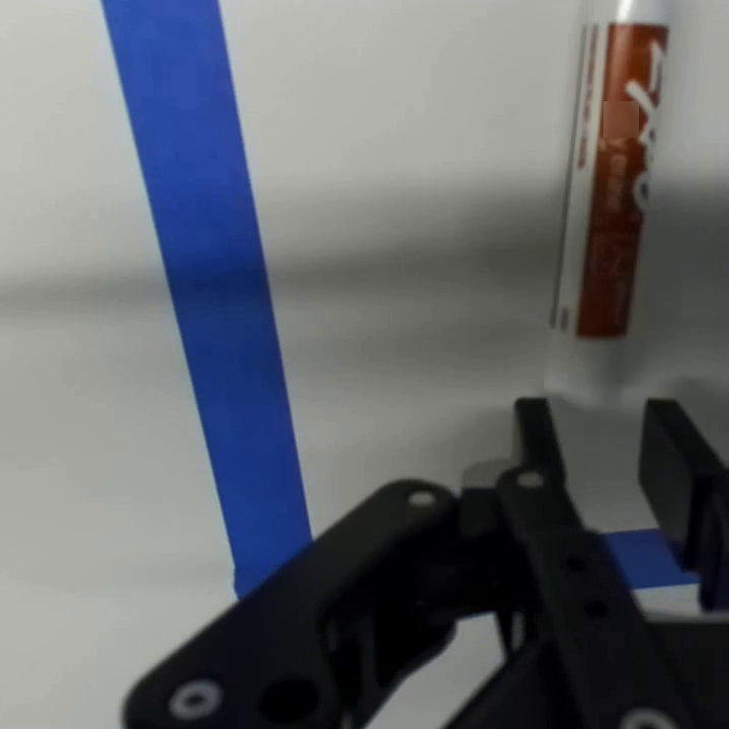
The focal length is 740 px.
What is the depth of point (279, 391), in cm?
19.5
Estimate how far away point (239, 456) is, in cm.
20.3
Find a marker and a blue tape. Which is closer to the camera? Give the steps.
Marker: at (596, 249), depth: about 17.7 cm
Blue tape: at (168, 33), depth: about 15.6 cm
Compare the depths: 15.6 < 17.7
Answer: blue tape
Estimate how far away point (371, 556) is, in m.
0.105
